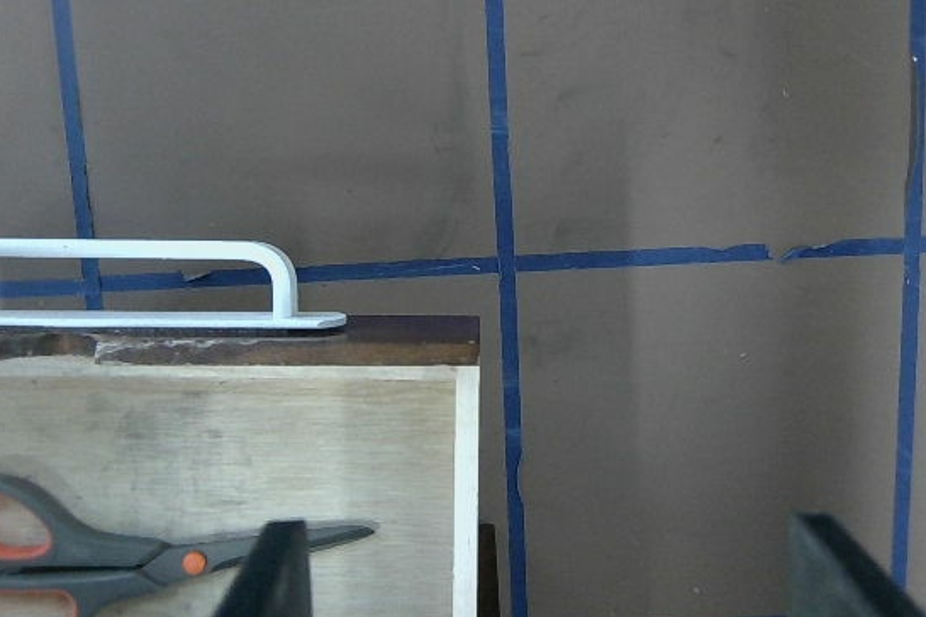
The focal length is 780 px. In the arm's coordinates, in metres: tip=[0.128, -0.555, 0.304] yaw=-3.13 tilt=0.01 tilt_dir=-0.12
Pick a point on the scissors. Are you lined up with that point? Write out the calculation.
Scissors: at (75, 566)
Spot straight below the gripper: (510, 294)
Offset right in the picture ~ -0.201 m
Offset up in the picture ~ -0.102 m
Picture right, in the arm's axes = (cos(yaw), sin(yaw)) = (cos(-3.13), sin(-3.13)) = (-1.000, -0.012)
Picture up, in the arm's axes = (-sin(yaw), cos(yaw)) = (0.012, -1.000)
Move = offset right * picture right + offset up * picture up = -0.201 * (-1.000, -0.012) + (-0.102) * (0.012, -1.000) = (0.200, 0.104) m
Goal = tip + move = (0.128, -0.555) + (0.200, 0.104) = (0.328, -0.451) m
Length of the move = sqrt(0.200**2 + 0.104**2) = 0.225 m
Lined up (within 0.02 m)? 0.225 >= 0.02, so no
